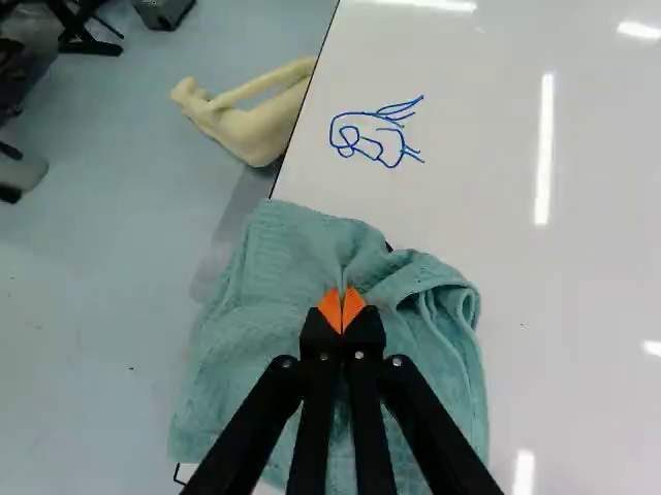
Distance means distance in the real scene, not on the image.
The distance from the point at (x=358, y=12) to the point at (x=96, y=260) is 1427 millimeters.
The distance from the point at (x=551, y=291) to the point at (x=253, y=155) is 1085 millimeters.
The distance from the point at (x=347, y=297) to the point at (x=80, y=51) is 2711 millimeters.
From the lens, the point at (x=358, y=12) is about 300 millimeters away.
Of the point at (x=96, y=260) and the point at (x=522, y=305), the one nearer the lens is the point at (x=522, y=305).
